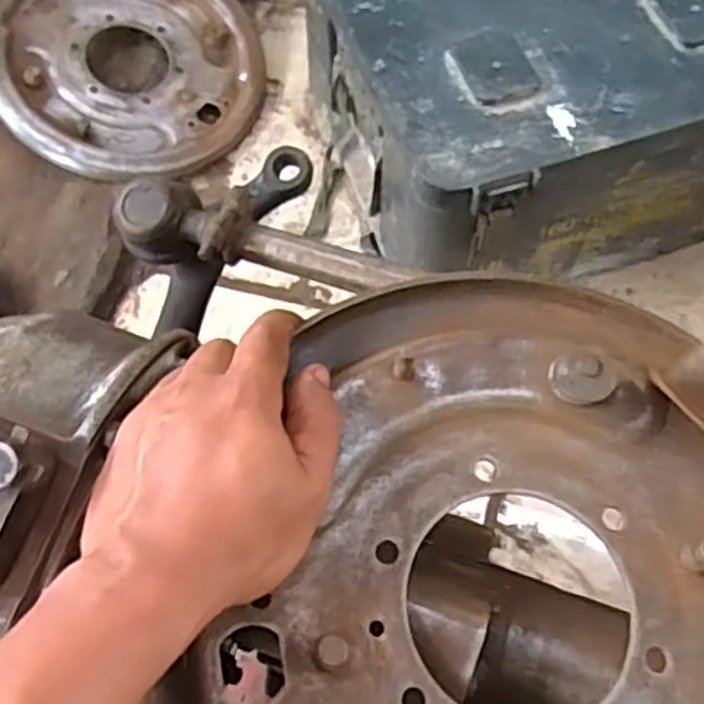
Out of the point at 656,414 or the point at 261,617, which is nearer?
the point at 261,617

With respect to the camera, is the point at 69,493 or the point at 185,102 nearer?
the point at 69,493

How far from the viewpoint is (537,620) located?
37.1 cm

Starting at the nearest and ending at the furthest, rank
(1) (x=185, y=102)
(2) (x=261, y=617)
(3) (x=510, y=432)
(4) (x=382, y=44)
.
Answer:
(2) (x=261, y=617) → (3) (x=510, y=432) → (4) (x=382, y=44) → (1) (x=185, y=102)

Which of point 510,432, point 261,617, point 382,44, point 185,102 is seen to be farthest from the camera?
point 185,102

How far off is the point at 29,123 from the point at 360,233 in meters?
0.347

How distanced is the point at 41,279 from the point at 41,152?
5.36 inches

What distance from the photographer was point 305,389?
0.352 meters

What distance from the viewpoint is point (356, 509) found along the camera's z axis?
35.4 centimetres

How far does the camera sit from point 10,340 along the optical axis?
383 millimetres

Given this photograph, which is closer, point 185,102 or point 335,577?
point 335,577

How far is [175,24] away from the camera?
2.944 feet

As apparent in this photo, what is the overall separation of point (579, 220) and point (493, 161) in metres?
0.139

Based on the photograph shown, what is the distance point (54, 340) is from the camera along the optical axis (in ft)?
1.284

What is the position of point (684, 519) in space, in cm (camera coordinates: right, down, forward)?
(14.2, 7.2, 36.2)

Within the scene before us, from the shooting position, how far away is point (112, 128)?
2.784ft

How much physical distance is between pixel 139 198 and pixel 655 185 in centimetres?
46.8

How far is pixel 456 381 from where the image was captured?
1.236ft

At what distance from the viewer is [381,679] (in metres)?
0.329

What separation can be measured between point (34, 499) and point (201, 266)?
195mm

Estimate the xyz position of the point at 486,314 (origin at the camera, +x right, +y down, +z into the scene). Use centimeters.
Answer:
(6.5, -1.9, 40.9)

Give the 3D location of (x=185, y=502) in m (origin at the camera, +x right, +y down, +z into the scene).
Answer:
(-0.062, 0.056, 0.308)

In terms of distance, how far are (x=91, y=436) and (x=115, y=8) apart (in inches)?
27.17
